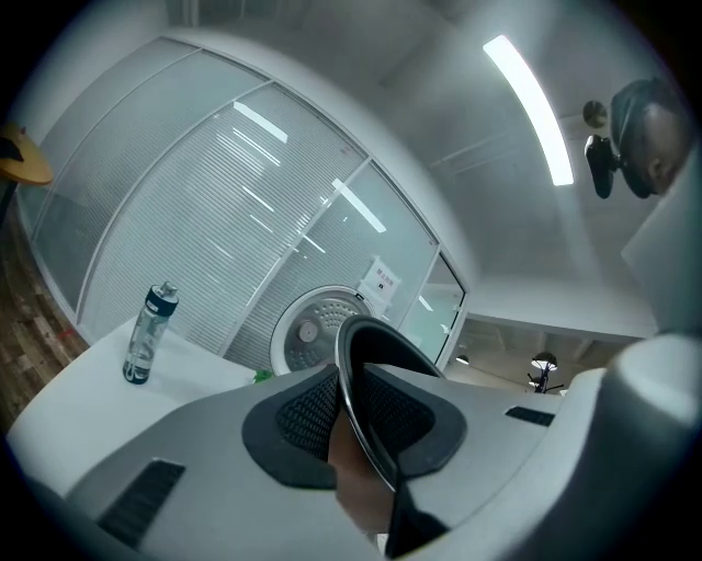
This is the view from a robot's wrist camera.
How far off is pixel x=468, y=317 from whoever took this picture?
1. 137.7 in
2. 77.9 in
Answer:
2
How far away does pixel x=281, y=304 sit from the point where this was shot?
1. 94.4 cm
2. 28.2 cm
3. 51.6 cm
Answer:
1
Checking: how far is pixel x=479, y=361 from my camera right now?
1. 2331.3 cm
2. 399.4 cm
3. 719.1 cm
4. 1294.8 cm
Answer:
2
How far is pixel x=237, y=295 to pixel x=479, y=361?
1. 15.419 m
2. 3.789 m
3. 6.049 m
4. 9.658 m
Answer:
3
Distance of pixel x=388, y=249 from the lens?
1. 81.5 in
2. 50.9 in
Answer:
2
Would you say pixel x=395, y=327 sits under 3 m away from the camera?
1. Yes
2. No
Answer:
1
